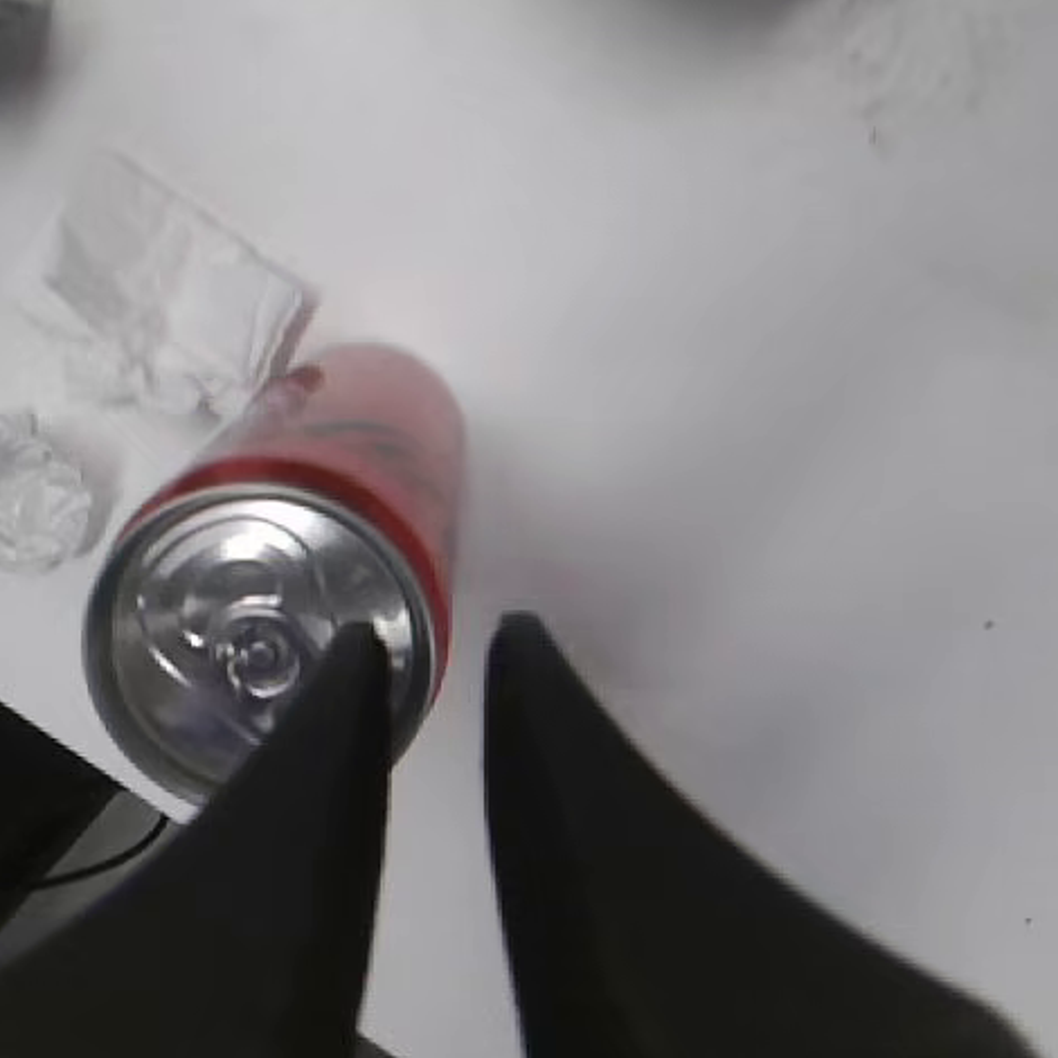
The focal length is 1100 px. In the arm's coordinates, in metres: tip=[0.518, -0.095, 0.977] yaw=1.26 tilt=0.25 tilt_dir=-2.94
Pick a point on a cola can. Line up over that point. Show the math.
Cola can: pixel (309, 527)
Going straight down, the gripper lands at: (511, 431)
Gap right in the picture ≈ -0.024 m
Gap up in the picture ≈ 0.009 m (as if seen from straight overhead; perspective puts the point's pixel below the landing spot)
Picture right, in the arm's axes = (cos(yaw), sin(yaw)) = (cos(1.26), sin(1.26)) = (0.306, 0.952)
Picture up, in the arm's axes = (-sin(yaw), cos(yaw)) = (-0.952, 0.306)
Move = gap right * picture right + gap up * picture up = -0.024 * (0.306, 0.952) + 0.009 * (-0.952, 0.306) = (-0.016, -0.020) m
Goal = tip + move = (0.518, -0.095) + (-0.016, -0.020) = (0.502, -0.115) m
Length of the move = sqrt((-0.016)^2 + (-0.020)^2) = 0.026 m
Lined up before the move (within 0.02 m)? 0.026 >= 0.02, so no
